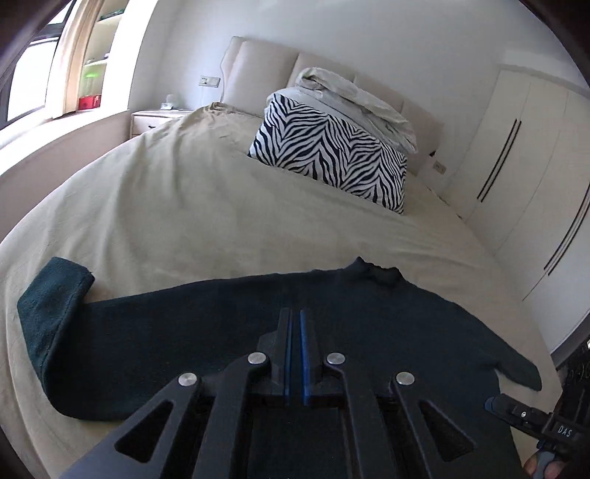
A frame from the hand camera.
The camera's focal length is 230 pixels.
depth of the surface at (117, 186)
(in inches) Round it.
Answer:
13 inches
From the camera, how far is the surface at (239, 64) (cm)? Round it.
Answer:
117 centimeters
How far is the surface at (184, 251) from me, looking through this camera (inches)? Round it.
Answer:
11 inches
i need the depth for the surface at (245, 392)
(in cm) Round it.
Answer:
6 centimeters
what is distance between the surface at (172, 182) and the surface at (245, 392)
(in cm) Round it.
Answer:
46 centimeters
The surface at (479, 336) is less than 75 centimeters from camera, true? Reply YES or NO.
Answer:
YES
